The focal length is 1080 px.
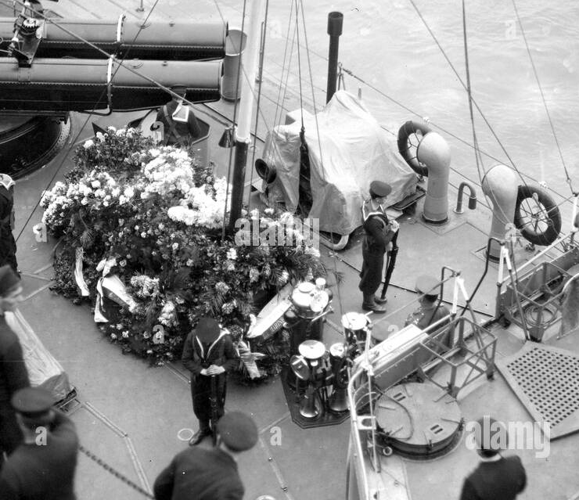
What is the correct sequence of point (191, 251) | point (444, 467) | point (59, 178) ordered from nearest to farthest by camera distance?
point (444, 467) → point (191, 251) → point (59, 178)

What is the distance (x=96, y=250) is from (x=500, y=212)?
15.2 ft

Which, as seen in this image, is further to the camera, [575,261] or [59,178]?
[59,178]

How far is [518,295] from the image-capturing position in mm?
10857

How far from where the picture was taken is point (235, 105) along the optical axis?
42.7ft

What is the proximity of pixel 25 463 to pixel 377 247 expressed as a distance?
5.78 m

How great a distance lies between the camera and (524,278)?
36.5 ft

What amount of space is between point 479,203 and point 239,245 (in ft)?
13.0

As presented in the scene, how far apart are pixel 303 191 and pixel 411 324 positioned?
3165mm

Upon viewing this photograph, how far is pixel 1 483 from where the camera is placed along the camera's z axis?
621 centimetres

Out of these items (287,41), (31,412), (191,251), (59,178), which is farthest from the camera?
(287,41)

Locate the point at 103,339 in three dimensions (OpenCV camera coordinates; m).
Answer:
(-1.97, 0.95, 11.49)

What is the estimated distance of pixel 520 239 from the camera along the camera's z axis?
42.4 ft

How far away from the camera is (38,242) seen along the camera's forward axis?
12.9 m

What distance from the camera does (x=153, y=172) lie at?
39.9 ft

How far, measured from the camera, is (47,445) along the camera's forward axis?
626 cm

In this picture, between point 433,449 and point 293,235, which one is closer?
point 433,449

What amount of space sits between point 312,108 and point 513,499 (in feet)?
31.4

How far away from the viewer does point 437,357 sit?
9.85 metres

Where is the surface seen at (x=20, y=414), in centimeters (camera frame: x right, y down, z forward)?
(-160, 98, 643)

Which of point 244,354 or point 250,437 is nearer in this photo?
point 250,437

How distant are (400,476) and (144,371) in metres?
3.18

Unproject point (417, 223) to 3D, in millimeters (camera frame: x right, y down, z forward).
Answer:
(1587, -329, 13488)
